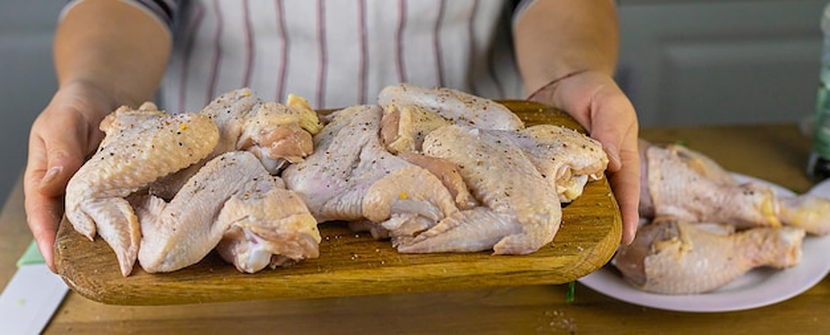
Prompt: Not the length, the width: how wide is the raw chicken wing seen at (227, 219)?
Response: 75 millimetres

Prompt: Jaw opening for the raw chicken drumstick seen at (702, 256)?
Response: 52 millimetres

Prompt: Let me know the depth of the wooden cutting board.
Response: 920 millimetres

Prompt: Looking at this picture, how long is the raw chicken drumstick seen at (702, 256)?
Response: 144 millimetres

Prompt: Next: the raw chicken wing seen at (227, 219) or the raw chicken drumstick seen at (702, 256), which is closer to the camera?
Response: the raw chicken wing

